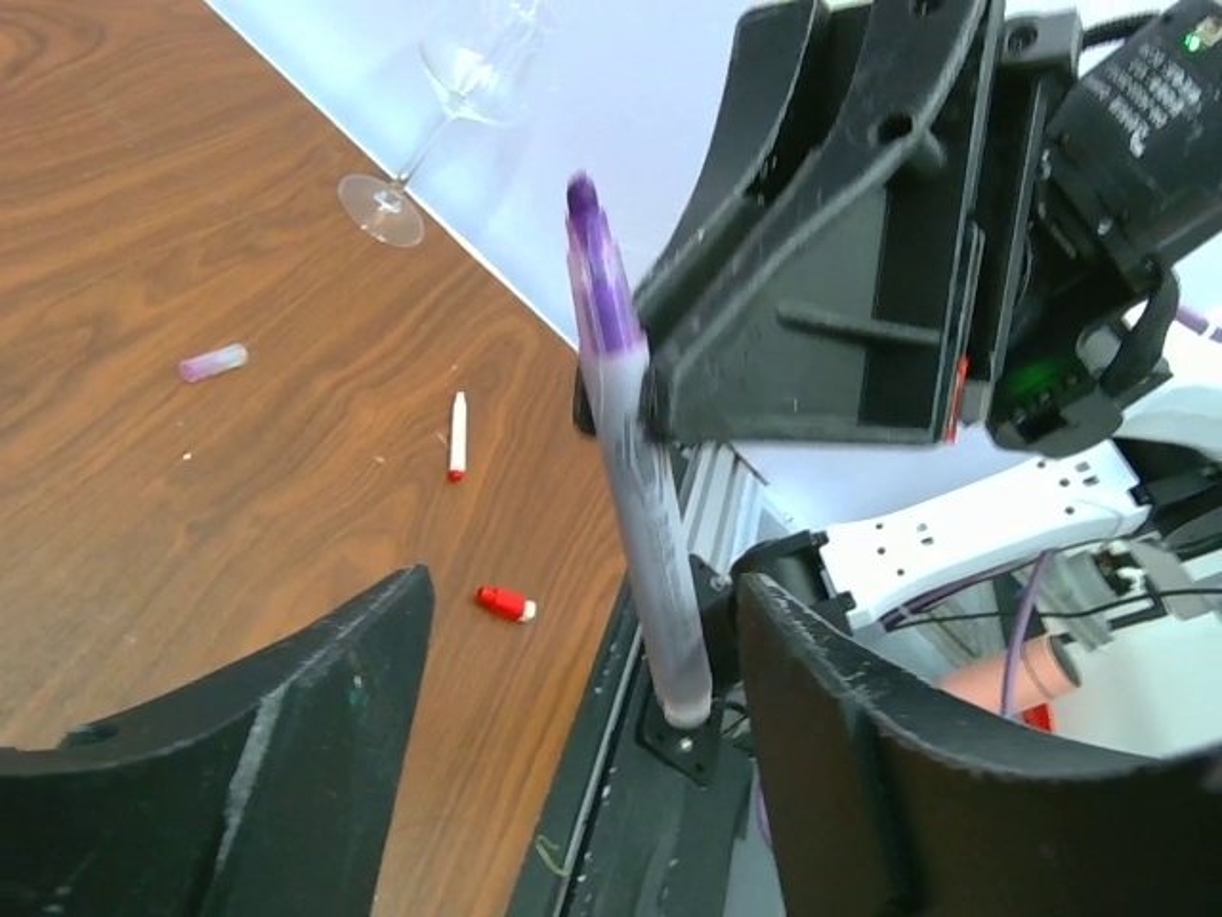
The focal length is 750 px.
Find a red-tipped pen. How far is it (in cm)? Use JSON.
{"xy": [457, 434], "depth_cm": 55.6}
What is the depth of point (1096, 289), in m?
0.250
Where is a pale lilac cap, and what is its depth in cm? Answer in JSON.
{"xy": [212, 362], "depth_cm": 44.4}
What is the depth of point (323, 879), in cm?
9.5
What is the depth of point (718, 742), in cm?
56.0
